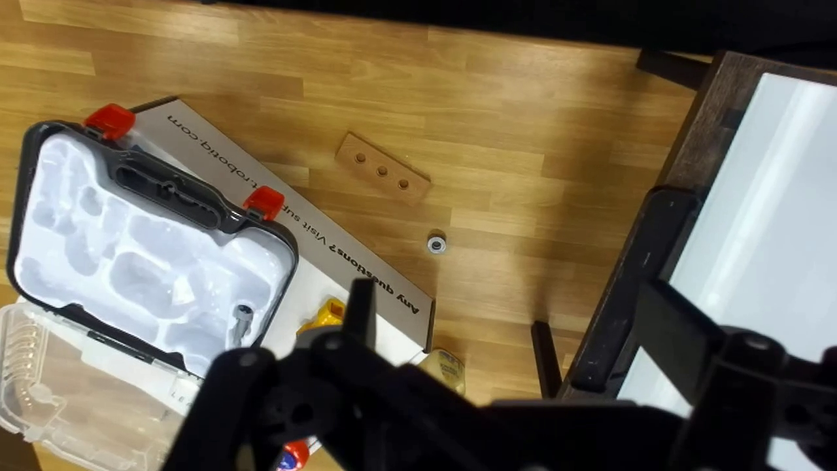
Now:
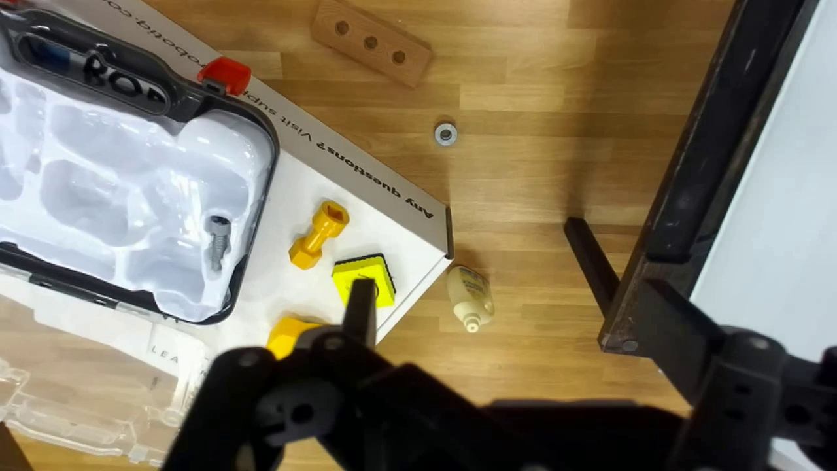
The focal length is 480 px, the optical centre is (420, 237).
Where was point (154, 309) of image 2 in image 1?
[182, 367]
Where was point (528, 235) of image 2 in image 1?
[500, 330]
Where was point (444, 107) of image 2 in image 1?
[437, 223]
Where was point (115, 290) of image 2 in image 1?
[154, 350]
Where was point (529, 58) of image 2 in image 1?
[509, 195]
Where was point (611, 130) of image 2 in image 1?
[574, 256]
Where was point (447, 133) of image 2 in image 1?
[438, 244]
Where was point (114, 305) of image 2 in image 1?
[150, 361]
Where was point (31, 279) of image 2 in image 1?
[89, 333]
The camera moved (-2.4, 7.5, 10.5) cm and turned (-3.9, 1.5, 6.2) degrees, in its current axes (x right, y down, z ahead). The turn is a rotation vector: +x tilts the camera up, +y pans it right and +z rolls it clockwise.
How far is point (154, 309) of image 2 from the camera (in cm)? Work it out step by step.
Match in image 1: (182, 367)
Lens distortion: small
Corrected for the turn = (182, 367) rotated by (3.9, -1.5, -6.2) degrees = (184, 359)
Parallax in y = 359 - 309 = 50 px
Pixels from centre = 359 - 237 = 122 px
Depth = (focal length * move down - pixels from centre * move ahead) / parallax = (480 * 7.5 - 122 * 10.5) / 50 = (3600 - 1281) / 50 = 2319 / 50 = 46.4 cm
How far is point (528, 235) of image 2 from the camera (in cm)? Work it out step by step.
Match in image 1: (500, 330)
Lens distortion: small
Corrected for the turn = (500, 330) rotated by (3.9, -1.5, -6.2) degrees = (494, 288)
Parallax in y = 288 - 235 = 53 px
Pixels from centre = 288 - 237 = 51 px
Depth = (focal length * move down - pixels from centre * move ahead) / parallax = (480 * 7.5 - 51 * 10.5) / 53 = (3600 - 535.5) / 53 = 3064.5 / 53 = 57.8 cm
